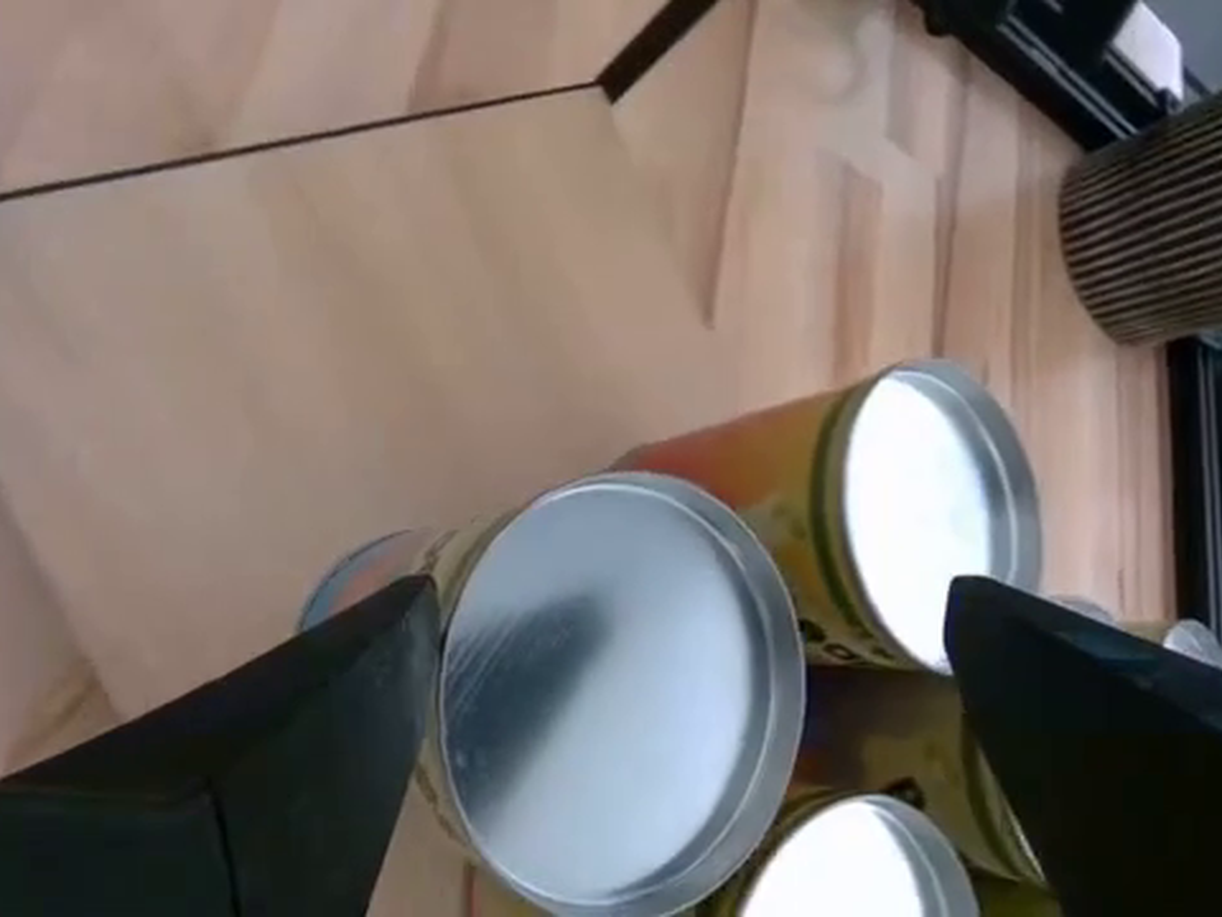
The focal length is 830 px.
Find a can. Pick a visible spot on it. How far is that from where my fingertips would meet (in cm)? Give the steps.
Where the fingertips would meet: at (712, 604), depth: about 10.9 cm
Can: at (619, 678), depth: about 12.7 cm
Forward = object depth - fingertip depth = 12.7 - 10.9 = 1.8 cm
Right of the fingertips: about -1.2 cm
Down from the fingertips: about 1.5 cm
Straight-line distance = sqrt(forward^2 + right^2 + down^2) = sqrt(1.8^2 + (-1.2)^2 + 1.5^2) = 2.6 cm
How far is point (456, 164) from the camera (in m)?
0.233
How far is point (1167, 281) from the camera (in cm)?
47.9
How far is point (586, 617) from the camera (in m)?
0.126
